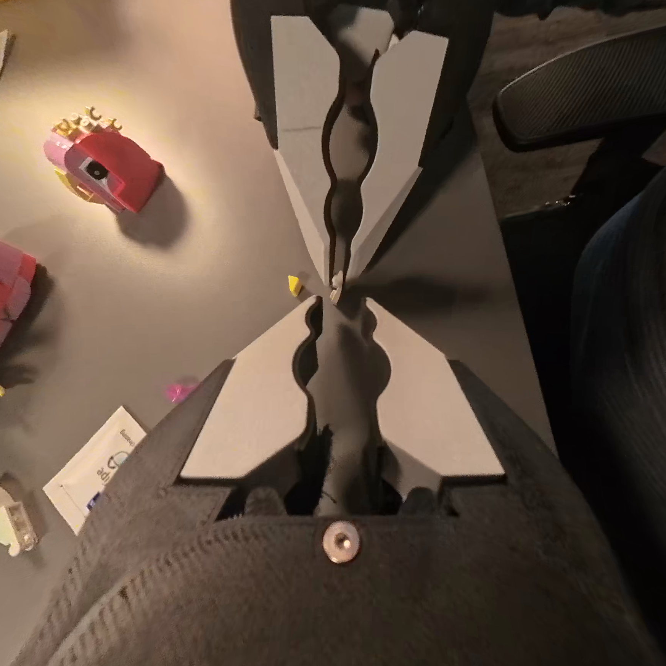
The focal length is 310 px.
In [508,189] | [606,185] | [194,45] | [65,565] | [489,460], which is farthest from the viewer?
[508,189]

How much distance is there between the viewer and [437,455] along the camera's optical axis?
0.219 feet

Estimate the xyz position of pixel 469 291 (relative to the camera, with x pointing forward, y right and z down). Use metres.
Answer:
(0.156, 0.071, -0.022)

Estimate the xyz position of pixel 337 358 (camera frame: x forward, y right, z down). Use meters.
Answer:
(0.155, 0.003, 0.013)

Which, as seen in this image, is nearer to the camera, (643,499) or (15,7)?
(643,499)

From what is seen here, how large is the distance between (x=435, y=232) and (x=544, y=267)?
144mm

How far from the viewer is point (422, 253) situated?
164 millimetres

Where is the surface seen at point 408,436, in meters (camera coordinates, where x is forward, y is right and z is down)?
(0.071, 0.018, 0.024)

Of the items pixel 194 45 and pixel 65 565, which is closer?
pixel 65 565

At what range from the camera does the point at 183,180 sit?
0.644 ft

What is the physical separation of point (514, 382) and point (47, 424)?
0.234 meters

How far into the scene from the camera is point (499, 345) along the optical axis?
147 mm

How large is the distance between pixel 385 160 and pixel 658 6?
23.6 cm

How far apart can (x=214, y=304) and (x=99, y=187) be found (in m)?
0.093

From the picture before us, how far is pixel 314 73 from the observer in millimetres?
114

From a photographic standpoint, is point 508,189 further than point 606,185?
Yes

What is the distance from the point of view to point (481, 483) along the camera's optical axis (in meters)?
0.062

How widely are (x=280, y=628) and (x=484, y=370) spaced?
13.2 centimetres

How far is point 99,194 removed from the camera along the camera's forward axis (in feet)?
0.589

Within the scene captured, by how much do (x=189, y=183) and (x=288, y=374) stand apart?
0.167 m

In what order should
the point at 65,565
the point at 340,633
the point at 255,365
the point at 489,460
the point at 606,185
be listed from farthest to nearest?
the point at 606,185 > the point at 65,565 > the point at 255,365 > the point at 489,460 > the point at 340,633

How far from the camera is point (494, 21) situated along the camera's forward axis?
109.0cm

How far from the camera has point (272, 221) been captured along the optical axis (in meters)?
0.181
